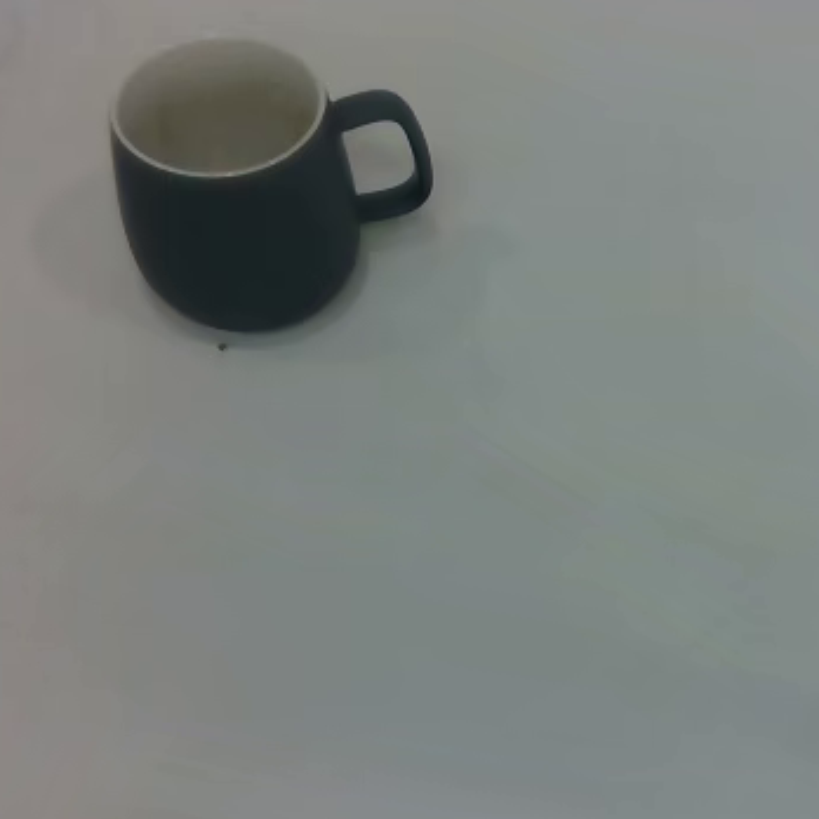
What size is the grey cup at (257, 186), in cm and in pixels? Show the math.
Physical span ≈ 11.1 cm
Edge pixels: (205, 323), (305, 64)
Span in pixels = √((305 - 205)² + (323 - 64)²) = 278 px
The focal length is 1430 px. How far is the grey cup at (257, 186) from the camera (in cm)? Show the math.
Depth = focal length × physical span / span in pixels = 1430 × 11.1 / 278 = 57.1 cm
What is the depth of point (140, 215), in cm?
54.9
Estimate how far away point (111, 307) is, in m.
0.600
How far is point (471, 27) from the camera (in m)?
0.697
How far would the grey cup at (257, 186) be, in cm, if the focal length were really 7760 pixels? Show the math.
Depth = focal length × physical span / span in pixels = 7760 × 11.1 / 278 = 309.8 cm
